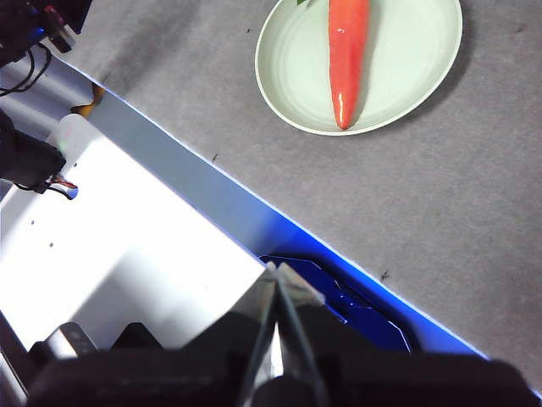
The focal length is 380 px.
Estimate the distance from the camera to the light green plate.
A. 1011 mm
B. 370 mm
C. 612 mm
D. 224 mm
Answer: B
